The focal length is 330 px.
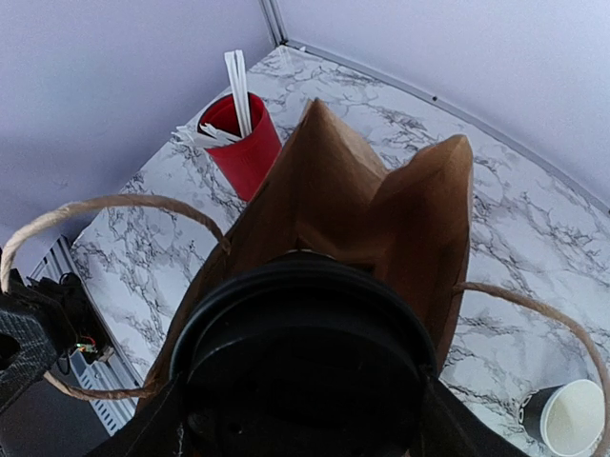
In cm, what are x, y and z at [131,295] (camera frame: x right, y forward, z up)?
(-29.3, 52.2, -12.3)

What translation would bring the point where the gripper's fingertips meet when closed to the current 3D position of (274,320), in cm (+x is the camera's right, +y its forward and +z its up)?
(-0.7, -1.3, 2.8)

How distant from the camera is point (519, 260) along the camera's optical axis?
409 millimetres

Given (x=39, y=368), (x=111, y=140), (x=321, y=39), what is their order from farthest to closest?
1. (x=321, y=39)
2. (x=111, y=140)
3. (x=39, y=368)

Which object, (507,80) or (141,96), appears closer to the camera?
(507,80)

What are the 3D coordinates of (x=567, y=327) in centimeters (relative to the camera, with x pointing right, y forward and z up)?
(39.1, 34.8, -14.8)

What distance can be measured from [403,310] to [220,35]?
767 millimetres

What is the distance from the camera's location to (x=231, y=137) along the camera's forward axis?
39.0 centimetres

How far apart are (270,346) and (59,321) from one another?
0.063 metres

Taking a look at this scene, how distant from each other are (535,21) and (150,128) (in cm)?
75.2

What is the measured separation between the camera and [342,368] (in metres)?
0.079

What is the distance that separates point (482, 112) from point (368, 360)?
609 mm

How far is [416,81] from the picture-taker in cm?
59.4

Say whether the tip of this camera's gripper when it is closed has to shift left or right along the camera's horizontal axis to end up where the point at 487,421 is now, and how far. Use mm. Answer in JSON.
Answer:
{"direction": "right", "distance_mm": 248}

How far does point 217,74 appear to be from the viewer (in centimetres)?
72.3

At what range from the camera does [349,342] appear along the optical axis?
0.078m

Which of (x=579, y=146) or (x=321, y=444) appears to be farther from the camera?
(x=579, y=146)

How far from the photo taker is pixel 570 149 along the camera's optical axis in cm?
41.8

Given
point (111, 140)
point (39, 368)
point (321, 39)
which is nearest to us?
point (39, 368)

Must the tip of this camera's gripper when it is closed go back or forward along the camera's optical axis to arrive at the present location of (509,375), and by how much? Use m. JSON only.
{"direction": "forward", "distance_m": 0.253}

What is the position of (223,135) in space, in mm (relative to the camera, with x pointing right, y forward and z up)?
(-89, 380, 108)

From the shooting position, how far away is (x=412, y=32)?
505 mm

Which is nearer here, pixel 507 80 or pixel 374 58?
pixel 507 80

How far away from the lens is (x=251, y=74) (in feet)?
2.325

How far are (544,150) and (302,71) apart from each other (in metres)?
0.524

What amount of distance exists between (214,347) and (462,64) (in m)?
0.596

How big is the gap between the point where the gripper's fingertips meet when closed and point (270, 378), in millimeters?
20
